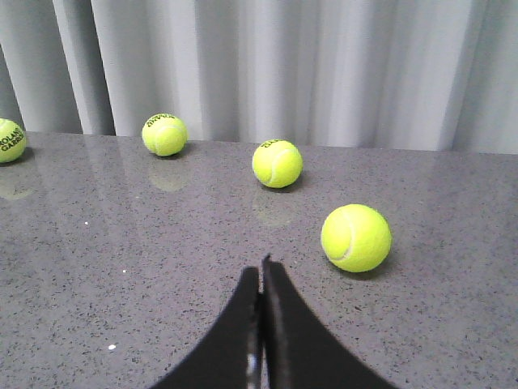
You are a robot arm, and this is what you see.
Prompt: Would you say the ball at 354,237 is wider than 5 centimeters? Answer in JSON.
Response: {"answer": true}

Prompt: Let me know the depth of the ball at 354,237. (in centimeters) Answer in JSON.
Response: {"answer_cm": 36.5}

